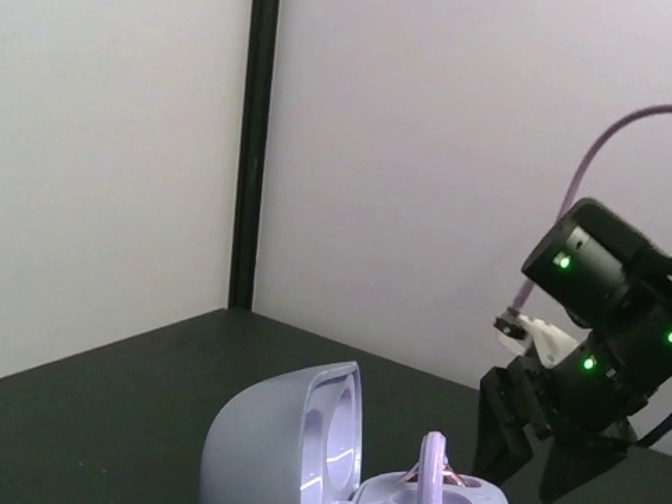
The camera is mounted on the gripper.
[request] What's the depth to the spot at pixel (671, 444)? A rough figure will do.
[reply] 27 inches.
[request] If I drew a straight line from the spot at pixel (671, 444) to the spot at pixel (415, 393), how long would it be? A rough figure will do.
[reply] 13 inches.
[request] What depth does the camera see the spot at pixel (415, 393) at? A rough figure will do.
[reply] 30 inches.
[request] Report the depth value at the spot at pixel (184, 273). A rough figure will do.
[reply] 37 inches.
